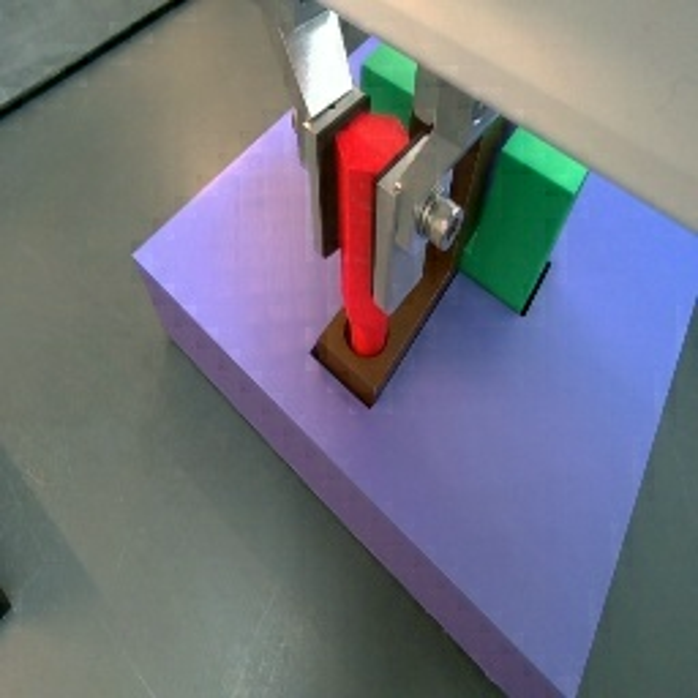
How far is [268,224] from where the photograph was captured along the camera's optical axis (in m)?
0.221

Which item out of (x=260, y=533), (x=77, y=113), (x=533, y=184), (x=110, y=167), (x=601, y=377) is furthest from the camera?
(x=77, y=113)

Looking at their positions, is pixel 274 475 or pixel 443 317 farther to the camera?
pixel 274 475

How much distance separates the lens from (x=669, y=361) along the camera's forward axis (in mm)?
189

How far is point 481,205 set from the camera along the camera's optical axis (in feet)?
0.616

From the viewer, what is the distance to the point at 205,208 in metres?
0.225

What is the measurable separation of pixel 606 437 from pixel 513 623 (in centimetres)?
7.2

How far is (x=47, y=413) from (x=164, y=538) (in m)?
0.091

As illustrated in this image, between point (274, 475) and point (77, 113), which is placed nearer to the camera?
point (274, 475)

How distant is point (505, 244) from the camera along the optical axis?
0.184 meters

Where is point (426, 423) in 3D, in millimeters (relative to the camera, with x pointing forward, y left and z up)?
(175, -35, -23)

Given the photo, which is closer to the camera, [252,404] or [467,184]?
[467,184]

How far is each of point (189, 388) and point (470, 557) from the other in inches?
6.45

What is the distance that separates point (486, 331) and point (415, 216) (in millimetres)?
94

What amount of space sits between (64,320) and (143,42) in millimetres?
237

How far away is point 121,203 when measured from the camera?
0.986 ft

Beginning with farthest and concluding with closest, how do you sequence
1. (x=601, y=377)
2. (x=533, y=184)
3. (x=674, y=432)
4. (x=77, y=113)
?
(x=77, y=113)
(x=674, y=432)
(x=601, y=377)
(x=533, y=184)

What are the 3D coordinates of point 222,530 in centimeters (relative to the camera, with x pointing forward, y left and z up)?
(20.8, 5.8, -6.7)

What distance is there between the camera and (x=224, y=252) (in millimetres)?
212

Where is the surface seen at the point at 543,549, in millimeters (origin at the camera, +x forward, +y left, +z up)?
(154, -74, -55)

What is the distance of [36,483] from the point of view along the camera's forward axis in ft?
0.708

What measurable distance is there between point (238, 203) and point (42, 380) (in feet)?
0.451

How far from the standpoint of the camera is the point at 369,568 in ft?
0.663
